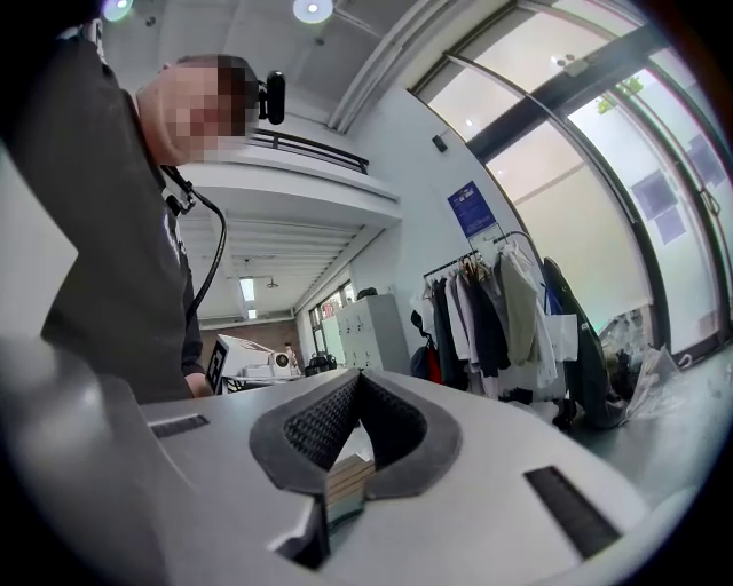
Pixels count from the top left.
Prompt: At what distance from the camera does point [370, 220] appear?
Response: About 1.98 m.

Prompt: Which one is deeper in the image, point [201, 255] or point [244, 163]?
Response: Point [201, 255].

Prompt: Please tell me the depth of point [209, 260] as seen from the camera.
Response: About 2.15 m.

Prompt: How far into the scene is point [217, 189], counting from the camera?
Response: About 1.00 m.

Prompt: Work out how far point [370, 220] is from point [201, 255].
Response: About 2.49 m.

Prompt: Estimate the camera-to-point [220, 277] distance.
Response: About 2.72 m.

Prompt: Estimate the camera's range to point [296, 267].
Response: About 3.28 m.

